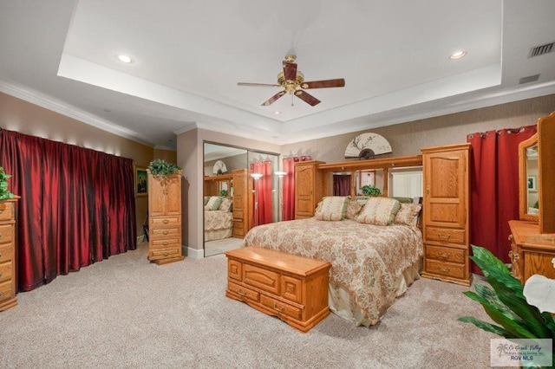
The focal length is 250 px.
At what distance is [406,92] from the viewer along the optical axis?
12.9 ft

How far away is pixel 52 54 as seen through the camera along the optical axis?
2461 mm

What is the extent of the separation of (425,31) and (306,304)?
2.93 m

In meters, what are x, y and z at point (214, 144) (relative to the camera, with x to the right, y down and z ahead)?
(-1.24, -0.79, 4.93)

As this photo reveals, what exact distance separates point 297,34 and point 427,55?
162 centimetres

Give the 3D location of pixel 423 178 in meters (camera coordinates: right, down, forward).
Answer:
(2.15, -0.10, 3.68)

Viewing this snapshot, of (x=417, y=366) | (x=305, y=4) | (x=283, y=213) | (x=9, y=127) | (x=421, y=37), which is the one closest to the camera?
(x=417, y=366)

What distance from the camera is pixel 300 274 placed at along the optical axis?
90.0 inches

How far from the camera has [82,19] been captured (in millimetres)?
2299

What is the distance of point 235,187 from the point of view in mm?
5285

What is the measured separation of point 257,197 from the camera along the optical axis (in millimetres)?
5703

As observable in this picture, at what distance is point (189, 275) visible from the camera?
12.3 ft

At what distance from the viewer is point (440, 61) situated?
312cm

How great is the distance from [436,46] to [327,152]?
9.59ft

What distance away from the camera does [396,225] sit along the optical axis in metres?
3.56

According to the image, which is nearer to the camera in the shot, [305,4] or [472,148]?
[305,4]

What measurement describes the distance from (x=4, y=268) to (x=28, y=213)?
2.71 feet

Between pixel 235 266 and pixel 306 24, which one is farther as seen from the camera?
pixel 235 266

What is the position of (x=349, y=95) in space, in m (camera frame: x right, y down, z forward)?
(1.22, -1.50, 4.21)

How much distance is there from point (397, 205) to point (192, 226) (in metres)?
3.59

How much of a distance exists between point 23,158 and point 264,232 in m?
3.21

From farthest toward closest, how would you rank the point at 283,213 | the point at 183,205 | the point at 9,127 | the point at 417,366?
the point at 283,213
the point at 183,205
the point at 9,127
the point at 417,366

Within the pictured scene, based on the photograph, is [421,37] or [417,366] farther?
[421,37]
